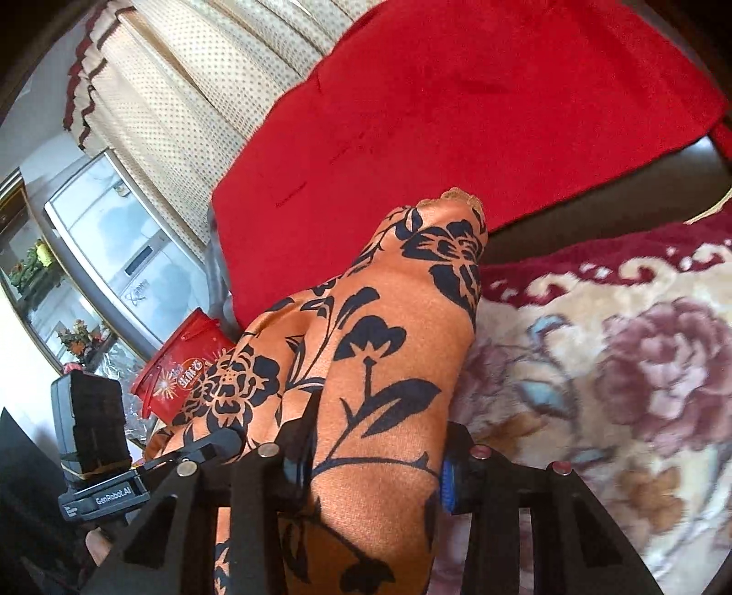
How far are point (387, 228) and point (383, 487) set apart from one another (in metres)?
0.128

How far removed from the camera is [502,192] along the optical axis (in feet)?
1.020

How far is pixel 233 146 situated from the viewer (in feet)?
2.630

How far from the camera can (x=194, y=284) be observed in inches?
47.65

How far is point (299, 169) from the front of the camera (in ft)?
1.731

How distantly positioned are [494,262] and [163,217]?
4.865 ft

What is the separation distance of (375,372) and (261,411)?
0.103 metres

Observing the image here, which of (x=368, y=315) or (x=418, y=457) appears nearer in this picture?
(x=418, y=457)

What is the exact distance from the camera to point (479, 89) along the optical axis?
10.65 inches

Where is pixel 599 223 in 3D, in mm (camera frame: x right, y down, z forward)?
(290, -122, 252)

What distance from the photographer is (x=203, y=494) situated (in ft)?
0.197

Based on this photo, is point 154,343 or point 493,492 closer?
point 493,492

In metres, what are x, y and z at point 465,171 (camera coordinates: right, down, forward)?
(0.129, -0.199, 0.328)

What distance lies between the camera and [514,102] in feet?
0.829

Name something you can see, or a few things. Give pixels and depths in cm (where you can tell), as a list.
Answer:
- red packet (183, 366): 61.4 cm
- cream dotted curtain (183, 91)
- grey appliance (115, 238)

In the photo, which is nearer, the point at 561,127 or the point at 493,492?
the point at 493,492

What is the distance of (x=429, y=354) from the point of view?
0.297ft

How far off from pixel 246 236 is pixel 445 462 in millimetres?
789
